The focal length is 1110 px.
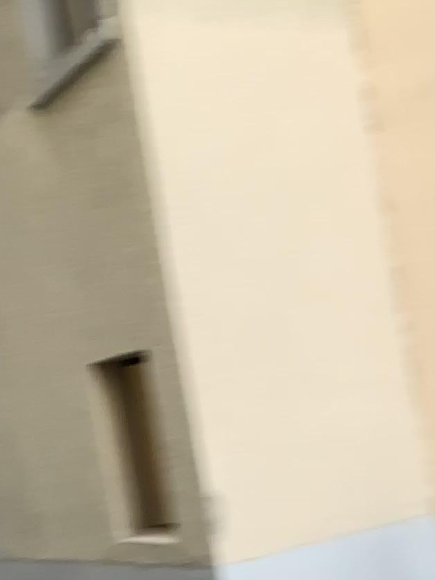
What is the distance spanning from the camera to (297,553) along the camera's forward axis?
4.11 metres

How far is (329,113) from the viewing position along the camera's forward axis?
4.62 meters

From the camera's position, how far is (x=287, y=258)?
4362 millimetres

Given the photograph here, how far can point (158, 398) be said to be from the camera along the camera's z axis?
417cm

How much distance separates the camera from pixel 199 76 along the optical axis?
169 inches

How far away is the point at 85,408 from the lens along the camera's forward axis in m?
4.63

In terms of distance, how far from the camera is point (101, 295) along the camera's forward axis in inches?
173

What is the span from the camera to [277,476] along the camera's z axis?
4130 mm

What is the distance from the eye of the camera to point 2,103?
16.4ft

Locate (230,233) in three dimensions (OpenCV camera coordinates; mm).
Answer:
(46, -209, 4227)

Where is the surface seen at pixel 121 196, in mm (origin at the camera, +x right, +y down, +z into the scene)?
(-358, -346, 4218)

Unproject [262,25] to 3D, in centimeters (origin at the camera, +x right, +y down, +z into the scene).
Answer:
(16, -101, 451)
